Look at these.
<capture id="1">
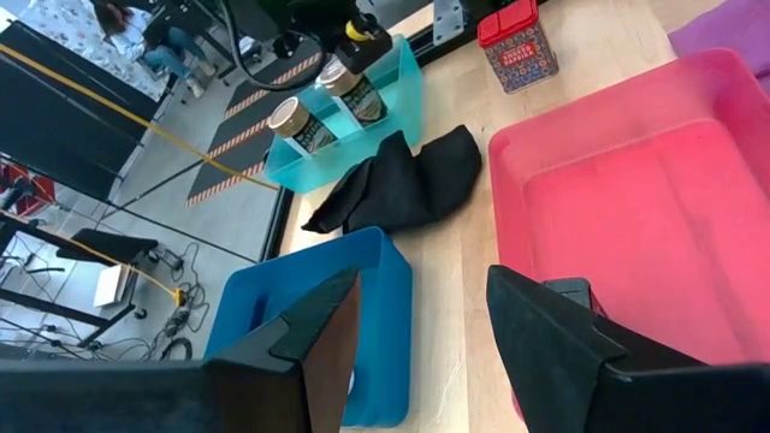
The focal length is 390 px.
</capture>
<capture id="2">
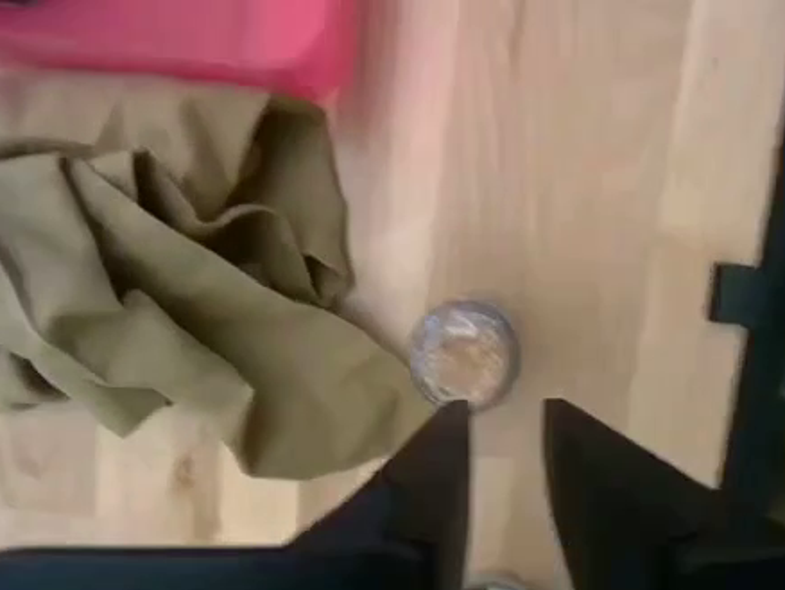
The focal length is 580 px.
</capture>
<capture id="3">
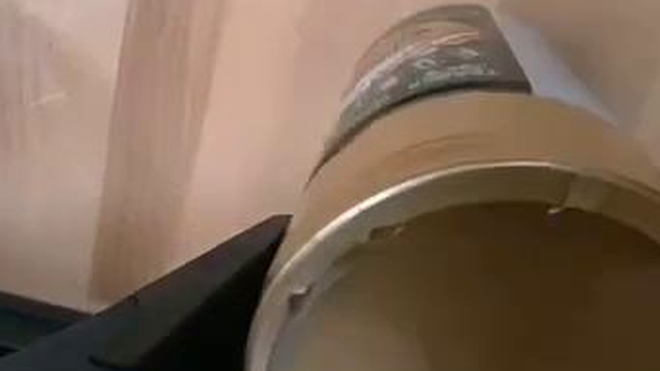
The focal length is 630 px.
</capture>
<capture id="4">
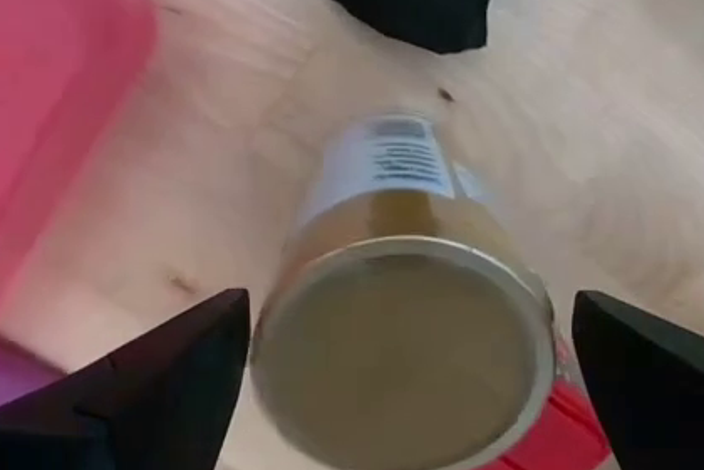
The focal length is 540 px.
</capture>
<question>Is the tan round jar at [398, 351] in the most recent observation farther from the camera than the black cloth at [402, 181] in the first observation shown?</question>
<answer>no</answer>
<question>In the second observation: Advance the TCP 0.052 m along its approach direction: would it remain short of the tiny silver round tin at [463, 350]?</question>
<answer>yes</answer>
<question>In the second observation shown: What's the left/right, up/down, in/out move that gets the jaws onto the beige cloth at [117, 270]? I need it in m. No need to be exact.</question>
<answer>left by 0.11 / up by 0.01 / forward by 0.08</answer>
